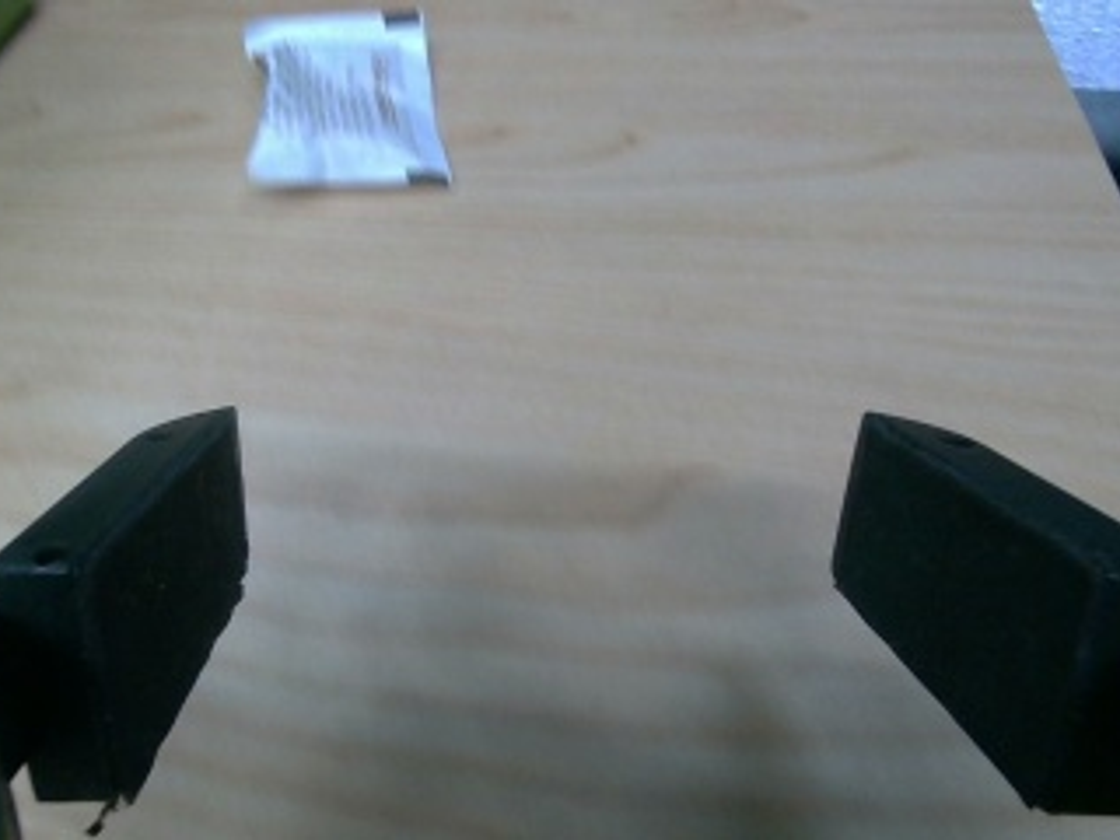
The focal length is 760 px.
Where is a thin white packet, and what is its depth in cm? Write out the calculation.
Position in the image: (348, 134)
Edges: (268, 103), (432, 96)
Span in pixels = √((432 - 268)² + (103 - 96)²) = 164 px
True span ≈ 4.3 cm
Depth = focal length · true span / span in pixels = 760 · 4.3 / 164 = 19.9 cm
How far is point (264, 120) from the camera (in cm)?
19.6
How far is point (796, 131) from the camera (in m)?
0.19
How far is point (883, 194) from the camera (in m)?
0.17
